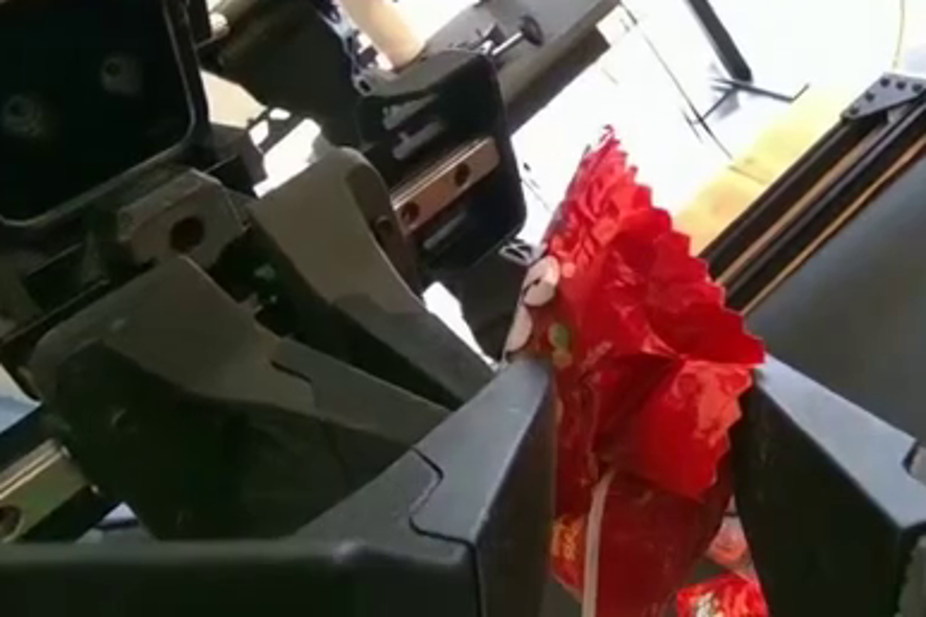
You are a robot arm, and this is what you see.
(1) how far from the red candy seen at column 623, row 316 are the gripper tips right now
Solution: 1.3 centimetres
